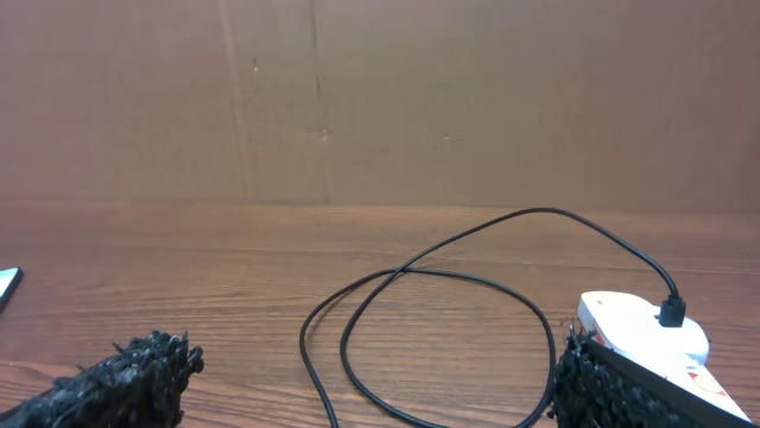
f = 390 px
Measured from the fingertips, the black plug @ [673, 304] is 281mm away.
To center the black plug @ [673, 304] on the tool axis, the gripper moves 213mm to the right and 103mm down.
